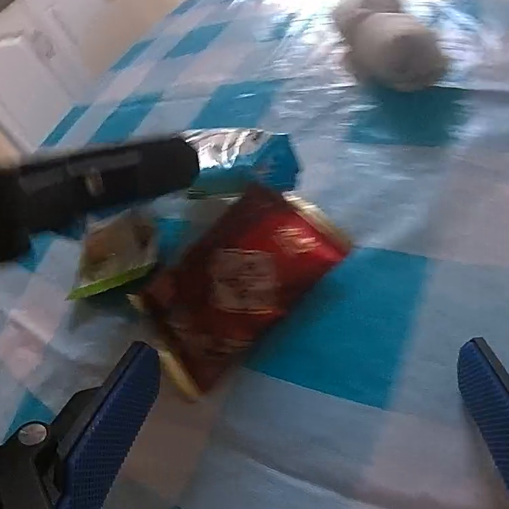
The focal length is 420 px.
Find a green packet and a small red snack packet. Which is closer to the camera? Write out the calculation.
Green packet: at (120, 248), depth: about 18.5 cm
Small red snack packet: at (270, 248), depth: about 14.3 cm
Depths: 14.3 < 18.5
Answer: small red snack packet
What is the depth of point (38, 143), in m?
1.264
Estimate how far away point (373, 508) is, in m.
0.103
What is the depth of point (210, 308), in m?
0.144
